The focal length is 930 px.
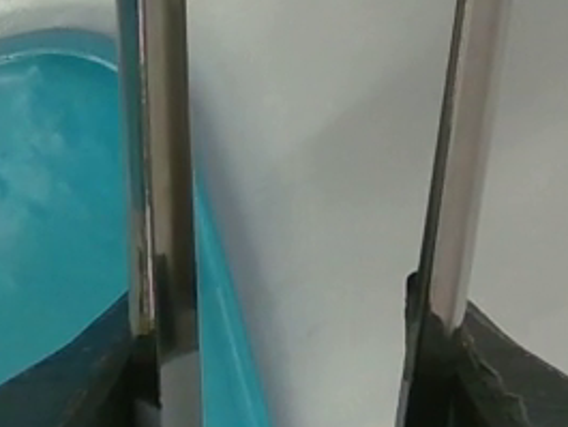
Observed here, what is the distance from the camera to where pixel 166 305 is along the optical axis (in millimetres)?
126

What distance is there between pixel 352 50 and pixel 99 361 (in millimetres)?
100

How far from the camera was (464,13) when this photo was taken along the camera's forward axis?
0.181 meters

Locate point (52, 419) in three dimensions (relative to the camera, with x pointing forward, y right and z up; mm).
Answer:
(87, -21, -19)

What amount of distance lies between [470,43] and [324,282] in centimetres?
6.3

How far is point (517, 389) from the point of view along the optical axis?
0.309 ft

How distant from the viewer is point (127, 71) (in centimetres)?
17.9

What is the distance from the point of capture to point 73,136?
0.185m

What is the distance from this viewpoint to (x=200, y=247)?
20.3cm

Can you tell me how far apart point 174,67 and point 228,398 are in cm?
8.4

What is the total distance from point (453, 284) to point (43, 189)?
9.0cm

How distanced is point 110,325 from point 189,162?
0.255 ft

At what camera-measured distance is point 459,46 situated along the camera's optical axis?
0.605 feet

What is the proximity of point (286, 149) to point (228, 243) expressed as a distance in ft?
0.084

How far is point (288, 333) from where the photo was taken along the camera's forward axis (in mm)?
217

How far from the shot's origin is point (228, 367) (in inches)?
8.58

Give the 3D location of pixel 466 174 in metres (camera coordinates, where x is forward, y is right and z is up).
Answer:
(0.199, 0.039, 0.008)

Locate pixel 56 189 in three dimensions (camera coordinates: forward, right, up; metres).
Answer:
(0.191, -0.046, 0.005)
